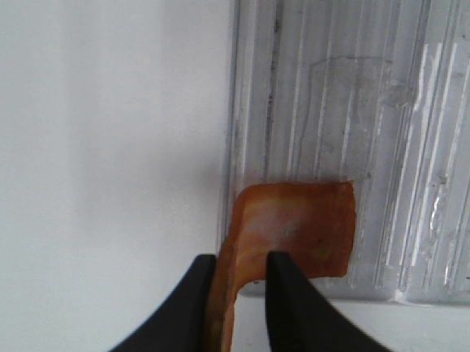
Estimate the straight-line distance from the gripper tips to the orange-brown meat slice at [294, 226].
about 0.055 m
